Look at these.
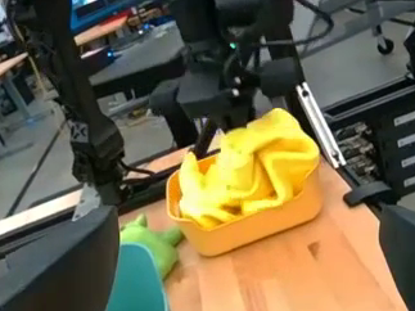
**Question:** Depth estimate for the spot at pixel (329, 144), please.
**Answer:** 65.4 centimetres

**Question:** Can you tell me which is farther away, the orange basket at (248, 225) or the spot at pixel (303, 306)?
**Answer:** the orange basket at (248, 225)

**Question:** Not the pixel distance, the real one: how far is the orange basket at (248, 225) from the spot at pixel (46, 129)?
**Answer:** 505.9 centimetres

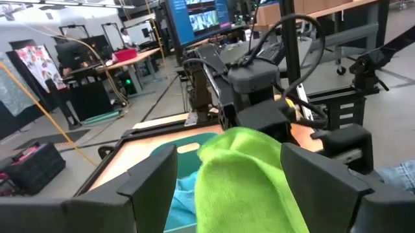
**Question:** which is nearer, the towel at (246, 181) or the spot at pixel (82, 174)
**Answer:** the towel at (246, 181)

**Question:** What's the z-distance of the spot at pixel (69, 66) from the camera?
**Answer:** 400.0 centimetres

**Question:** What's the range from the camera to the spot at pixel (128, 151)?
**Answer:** 84.0 centimetres

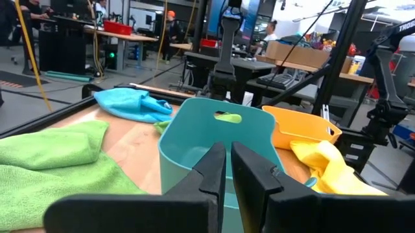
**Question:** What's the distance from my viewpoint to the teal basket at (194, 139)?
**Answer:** 46.8 centimetres

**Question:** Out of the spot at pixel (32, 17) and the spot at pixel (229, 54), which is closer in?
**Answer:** the spot at pixel (229, 54)

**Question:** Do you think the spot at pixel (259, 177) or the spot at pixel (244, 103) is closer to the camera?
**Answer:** the spot at pixel (259, 177)

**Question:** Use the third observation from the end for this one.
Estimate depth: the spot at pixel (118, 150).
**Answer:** 72.4 centimetres

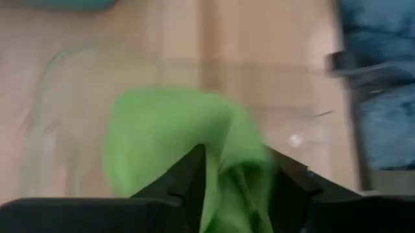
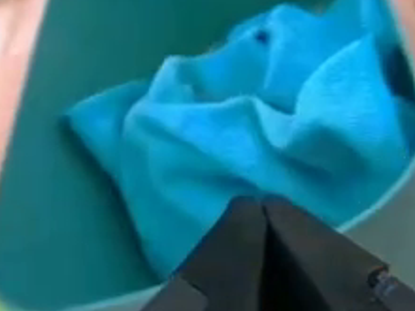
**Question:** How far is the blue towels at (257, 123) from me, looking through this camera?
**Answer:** 27.6 centimetres

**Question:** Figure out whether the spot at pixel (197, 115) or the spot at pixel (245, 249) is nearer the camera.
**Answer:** the spot at pixel (245, 249)

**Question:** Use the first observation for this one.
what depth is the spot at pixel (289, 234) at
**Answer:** 54.6 centimetres

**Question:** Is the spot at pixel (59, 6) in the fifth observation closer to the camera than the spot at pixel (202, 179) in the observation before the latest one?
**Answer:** no

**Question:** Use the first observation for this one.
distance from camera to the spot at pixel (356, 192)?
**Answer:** 55.9 centimetres

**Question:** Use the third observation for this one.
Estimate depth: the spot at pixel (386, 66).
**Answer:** 76.6 centimetres

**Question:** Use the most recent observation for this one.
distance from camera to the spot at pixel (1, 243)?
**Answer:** 25.2 centimetres

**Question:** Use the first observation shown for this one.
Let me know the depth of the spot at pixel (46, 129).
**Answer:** 514.8 centimetres

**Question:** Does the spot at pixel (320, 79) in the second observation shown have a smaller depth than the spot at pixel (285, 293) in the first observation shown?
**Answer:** no

